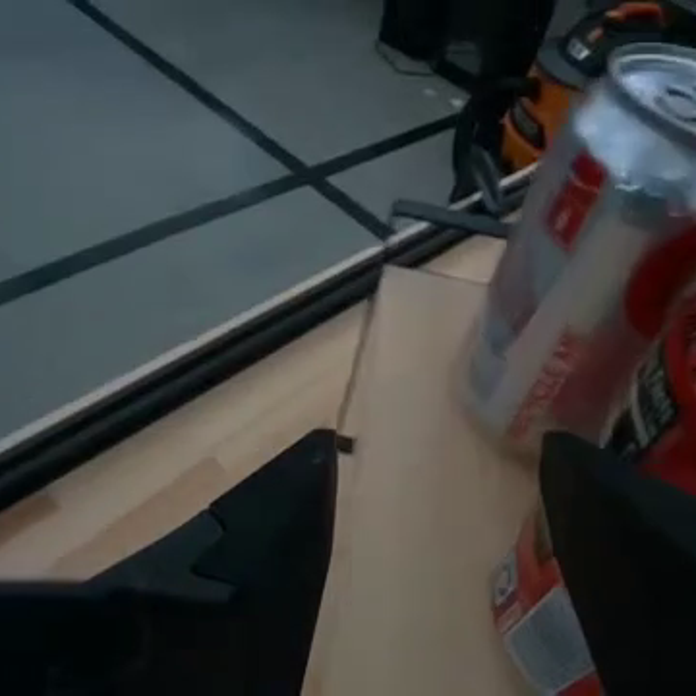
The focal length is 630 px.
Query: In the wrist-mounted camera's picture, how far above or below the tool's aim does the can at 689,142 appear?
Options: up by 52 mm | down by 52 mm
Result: up by 52 mm
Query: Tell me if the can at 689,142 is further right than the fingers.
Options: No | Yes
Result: Yes
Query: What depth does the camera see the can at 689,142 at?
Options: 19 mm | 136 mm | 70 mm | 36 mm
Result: 136 mm
